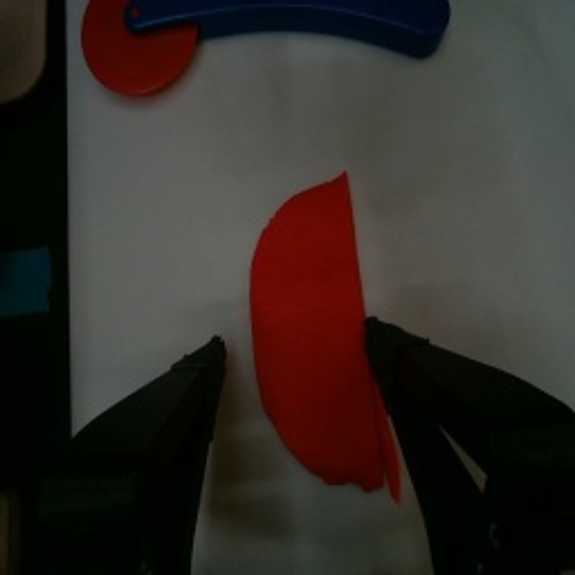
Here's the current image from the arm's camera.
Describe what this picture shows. In a dim scene, two dark gripper fingers are on either side of a flat red piece with one curved edge on a white surface, with a blue and red tool behind it.
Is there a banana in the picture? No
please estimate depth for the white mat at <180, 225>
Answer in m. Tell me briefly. About 0.174 meters.
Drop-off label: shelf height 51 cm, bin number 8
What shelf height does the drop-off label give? 51 cm
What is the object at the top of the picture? A toy-like roller cutter
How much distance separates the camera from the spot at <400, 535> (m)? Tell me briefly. 0.154 meters from the camera.
